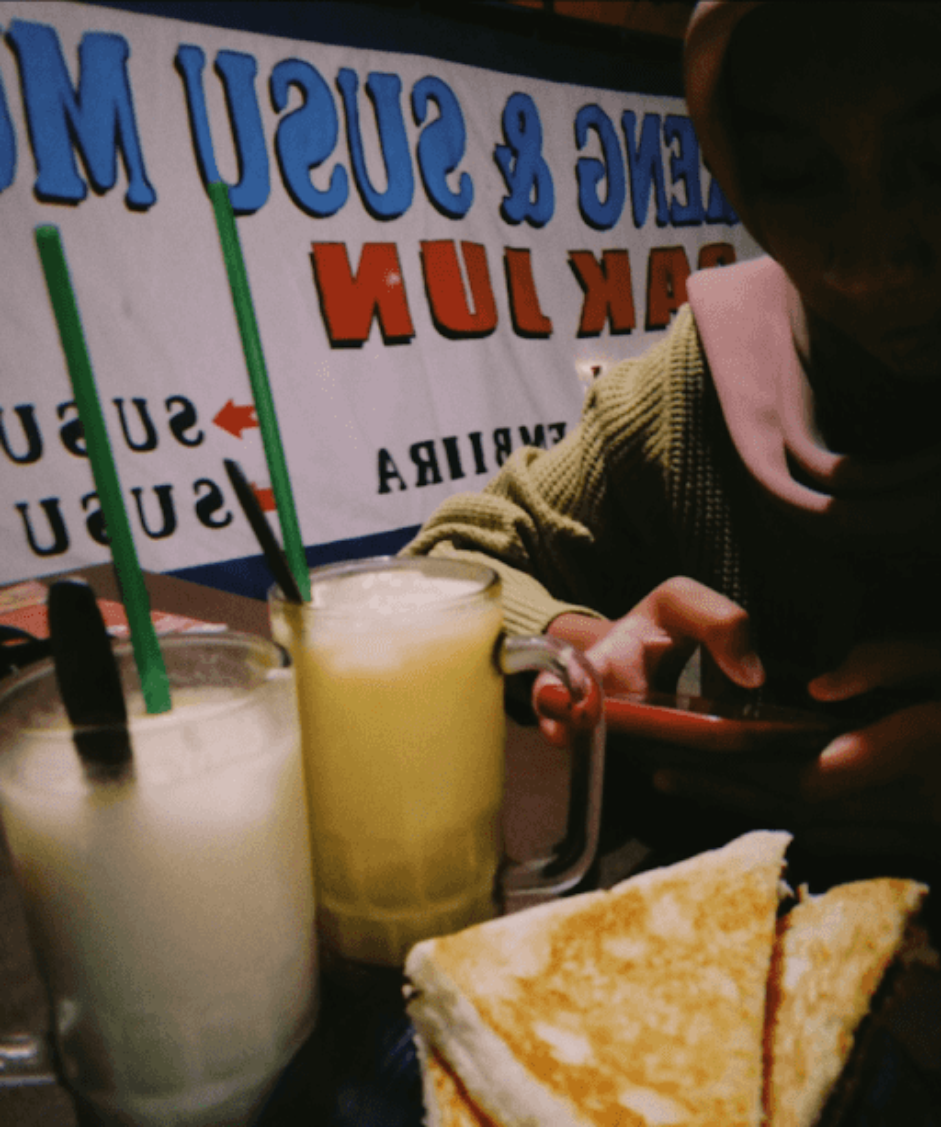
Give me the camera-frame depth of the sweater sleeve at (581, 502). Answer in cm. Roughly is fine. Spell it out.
sixty-seven centimetres

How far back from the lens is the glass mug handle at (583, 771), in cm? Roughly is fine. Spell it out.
thirty-seven centimetres

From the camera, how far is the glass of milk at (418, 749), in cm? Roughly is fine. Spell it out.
thirty-five centimetres

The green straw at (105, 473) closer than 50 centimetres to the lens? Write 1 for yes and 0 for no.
1

